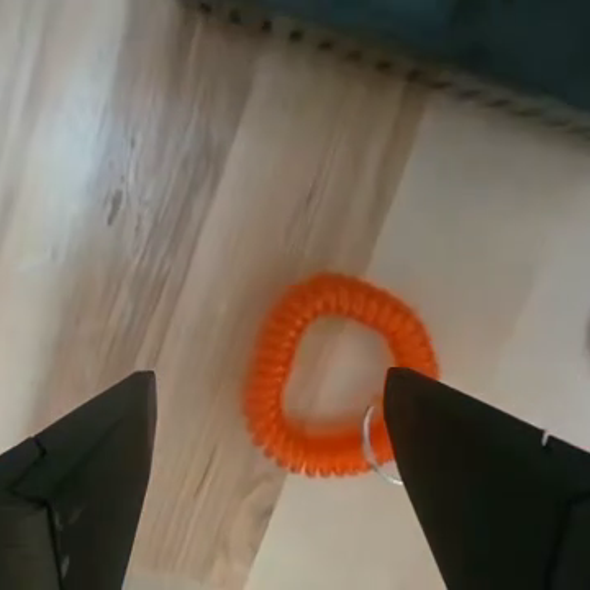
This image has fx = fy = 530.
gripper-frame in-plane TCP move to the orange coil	right: 0.013 metres, down: 0.032 metres
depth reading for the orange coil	0.142 metres
